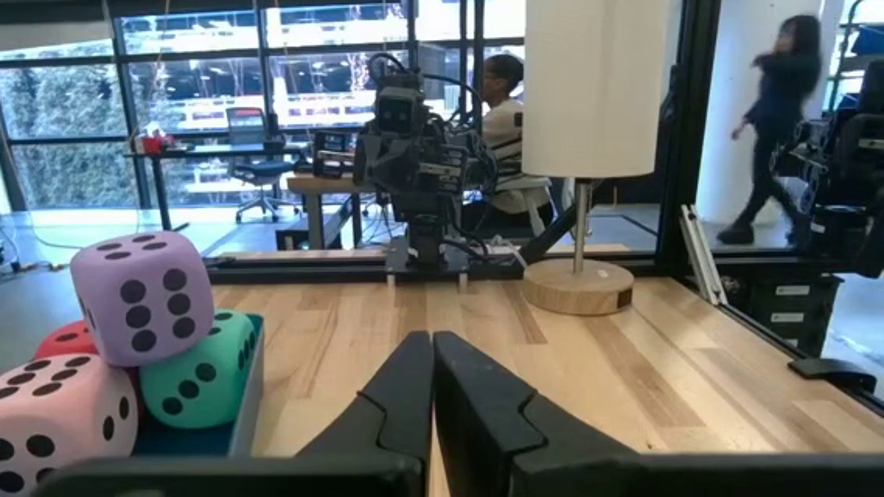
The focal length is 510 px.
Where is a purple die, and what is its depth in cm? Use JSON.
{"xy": [143, 294], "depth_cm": 34.9}
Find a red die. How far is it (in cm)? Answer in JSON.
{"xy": [64, 340], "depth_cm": 40.7}
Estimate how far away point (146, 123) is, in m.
4.606
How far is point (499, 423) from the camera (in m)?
0.067
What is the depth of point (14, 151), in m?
4.712
